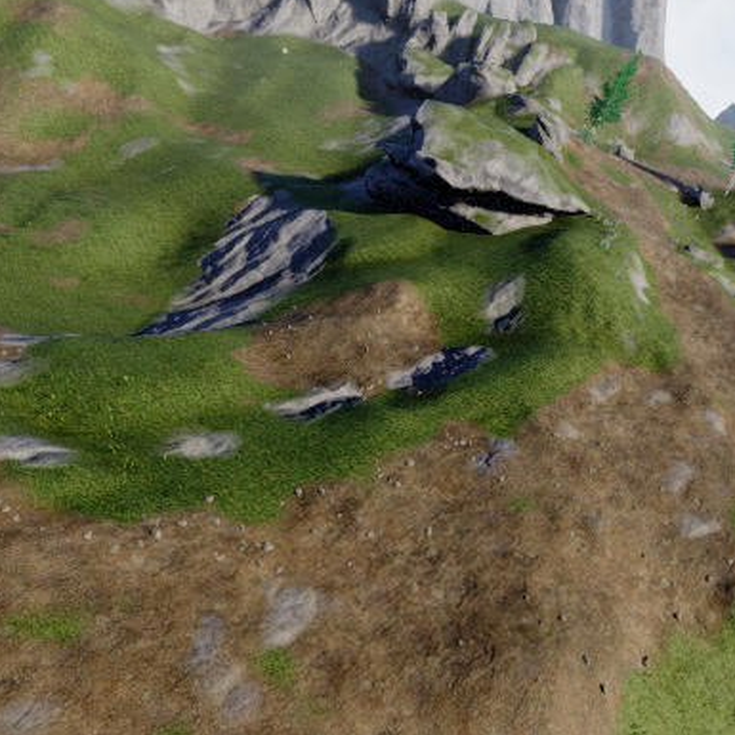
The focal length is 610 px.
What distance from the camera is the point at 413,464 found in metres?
22.5

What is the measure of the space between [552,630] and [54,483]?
15.1 metres

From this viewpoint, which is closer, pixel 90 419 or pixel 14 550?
pixel 14 550

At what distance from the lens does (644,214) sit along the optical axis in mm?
46339

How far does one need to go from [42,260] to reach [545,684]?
37.8m

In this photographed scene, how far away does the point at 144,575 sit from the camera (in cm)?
1722

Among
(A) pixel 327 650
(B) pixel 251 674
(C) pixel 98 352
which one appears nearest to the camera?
(B) pixel 251 674

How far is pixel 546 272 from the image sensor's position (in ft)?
111

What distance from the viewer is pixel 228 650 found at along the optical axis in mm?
16094

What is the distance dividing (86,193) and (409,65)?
125 ft

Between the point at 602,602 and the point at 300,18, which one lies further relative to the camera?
the point at 300,18

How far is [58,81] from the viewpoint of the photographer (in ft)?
189

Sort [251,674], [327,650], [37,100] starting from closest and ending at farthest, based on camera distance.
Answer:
[251,674] → [327,650] → [37,100]

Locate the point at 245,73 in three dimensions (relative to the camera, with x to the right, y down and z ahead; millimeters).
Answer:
(-13626, -34096, 71733)

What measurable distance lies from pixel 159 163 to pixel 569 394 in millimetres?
41748

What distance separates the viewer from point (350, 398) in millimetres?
27070

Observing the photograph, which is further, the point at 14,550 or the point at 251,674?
the point at 14,550

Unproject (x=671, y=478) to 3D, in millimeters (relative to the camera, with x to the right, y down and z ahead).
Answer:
(12450, 4505, 23677)

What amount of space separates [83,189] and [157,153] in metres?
7.96

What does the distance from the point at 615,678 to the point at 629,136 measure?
67253mm

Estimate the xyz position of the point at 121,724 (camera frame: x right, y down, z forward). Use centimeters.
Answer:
(-505, 749, 1401)

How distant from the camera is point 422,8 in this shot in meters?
75.8

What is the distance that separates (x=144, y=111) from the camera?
194 ft
